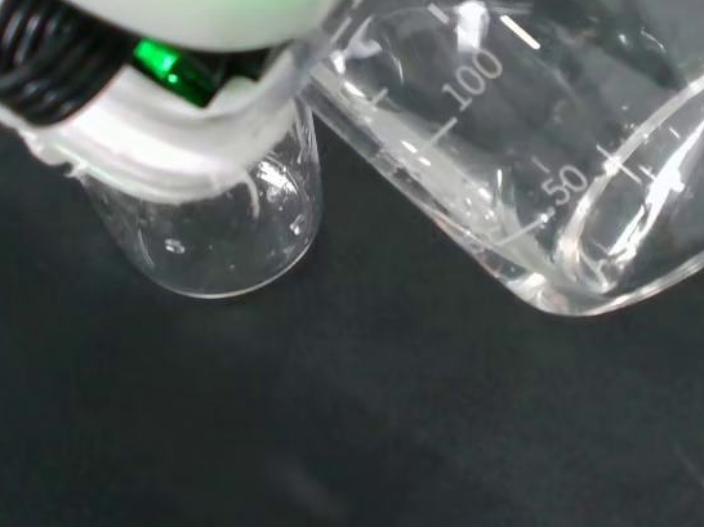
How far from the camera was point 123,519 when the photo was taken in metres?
0.21

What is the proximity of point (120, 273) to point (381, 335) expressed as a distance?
0.08 meters

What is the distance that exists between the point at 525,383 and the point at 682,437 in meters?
0.04

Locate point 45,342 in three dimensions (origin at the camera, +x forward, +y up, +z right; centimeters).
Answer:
(23.3, -2.3, -8.9)

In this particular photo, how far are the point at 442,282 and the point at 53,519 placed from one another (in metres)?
0.12

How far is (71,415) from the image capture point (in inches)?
8.75

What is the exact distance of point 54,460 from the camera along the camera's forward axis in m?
0.22

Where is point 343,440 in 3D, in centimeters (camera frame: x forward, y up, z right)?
(21.6, -4.8, -0.2)

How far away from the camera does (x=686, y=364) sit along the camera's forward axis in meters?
0.22

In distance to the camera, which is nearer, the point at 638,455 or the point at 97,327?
the point at 638,455

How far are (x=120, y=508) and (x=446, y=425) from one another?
8.9 centimetres

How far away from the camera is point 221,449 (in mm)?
216

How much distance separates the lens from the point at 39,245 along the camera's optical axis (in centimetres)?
25.0

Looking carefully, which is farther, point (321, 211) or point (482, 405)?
point (321, 211)

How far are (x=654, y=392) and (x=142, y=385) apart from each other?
0.14 m

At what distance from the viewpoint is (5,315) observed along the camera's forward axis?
9.38 inches

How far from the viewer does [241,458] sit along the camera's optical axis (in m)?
0.21

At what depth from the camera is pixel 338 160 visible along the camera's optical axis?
0.26 metres

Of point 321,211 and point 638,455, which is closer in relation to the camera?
point 638,455

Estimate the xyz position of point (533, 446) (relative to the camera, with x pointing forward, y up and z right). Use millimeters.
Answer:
(213, -50, 49)

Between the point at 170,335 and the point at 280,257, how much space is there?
0.131 ft
